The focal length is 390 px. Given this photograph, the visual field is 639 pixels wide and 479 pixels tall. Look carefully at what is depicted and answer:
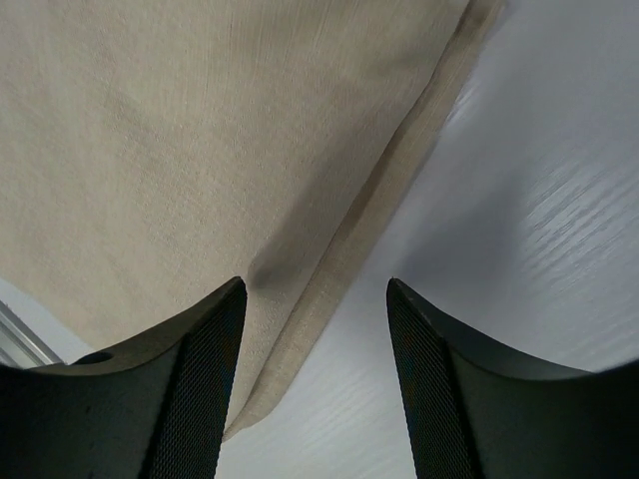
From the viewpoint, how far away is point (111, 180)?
0.617 ft

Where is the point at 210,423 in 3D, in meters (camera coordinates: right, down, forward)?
(-0.029, 0.048, 0.100)

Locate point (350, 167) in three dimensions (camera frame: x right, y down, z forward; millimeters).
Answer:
(10, -25, 137)

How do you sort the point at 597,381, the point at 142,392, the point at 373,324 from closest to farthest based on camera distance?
the point at 597,381 → the point at 142,392 → the point at 373,324

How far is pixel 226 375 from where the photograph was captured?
0.379ft

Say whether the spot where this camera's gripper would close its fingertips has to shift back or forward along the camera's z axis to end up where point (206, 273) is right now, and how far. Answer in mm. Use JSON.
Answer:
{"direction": "forward", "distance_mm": 37}

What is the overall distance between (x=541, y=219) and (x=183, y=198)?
0.141m

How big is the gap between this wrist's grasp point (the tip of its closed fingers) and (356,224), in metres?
0.029

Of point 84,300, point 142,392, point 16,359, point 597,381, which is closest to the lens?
point 597,381

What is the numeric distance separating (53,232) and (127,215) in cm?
6.7

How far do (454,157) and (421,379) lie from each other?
69 mm

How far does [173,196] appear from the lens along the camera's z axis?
0.176 m

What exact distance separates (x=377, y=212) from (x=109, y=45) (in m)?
0.130

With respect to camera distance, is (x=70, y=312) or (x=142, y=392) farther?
(x=70, y=312)

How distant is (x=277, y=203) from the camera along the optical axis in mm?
155

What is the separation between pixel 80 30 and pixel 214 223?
0.319 feet

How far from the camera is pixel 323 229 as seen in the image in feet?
0.496

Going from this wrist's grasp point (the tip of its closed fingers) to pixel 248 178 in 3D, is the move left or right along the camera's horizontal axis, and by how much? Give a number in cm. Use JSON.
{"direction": "left", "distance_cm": 2.6}

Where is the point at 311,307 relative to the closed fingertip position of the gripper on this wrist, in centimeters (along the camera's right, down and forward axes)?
(-0.2, 1.2, 1.9)

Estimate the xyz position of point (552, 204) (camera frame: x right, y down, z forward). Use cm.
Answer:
(7.2, -1.1, 12.0)

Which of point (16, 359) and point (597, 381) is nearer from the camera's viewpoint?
point (597, 381)

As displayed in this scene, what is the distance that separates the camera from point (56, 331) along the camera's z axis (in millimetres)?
265

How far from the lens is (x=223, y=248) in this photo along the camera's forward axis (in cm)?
17.6

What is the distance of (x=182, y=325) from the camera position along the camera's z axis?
96 mm

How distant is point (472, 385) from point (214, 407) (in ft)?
0.228

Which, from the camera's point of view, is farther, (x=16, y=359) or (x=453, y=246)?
(x=16, y=359)

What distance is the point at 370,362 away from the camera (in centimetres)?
16.9
